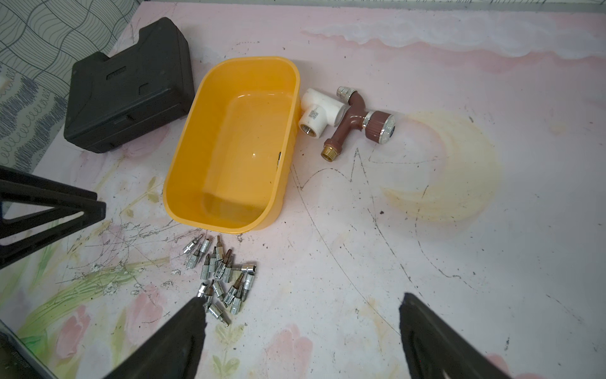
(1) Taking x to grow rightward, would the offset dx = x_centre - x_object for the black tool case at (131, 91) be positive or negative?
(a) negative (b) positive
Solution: (b)
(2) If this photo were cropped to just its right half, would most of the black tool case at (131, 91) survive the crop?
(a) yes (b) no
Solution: (b)
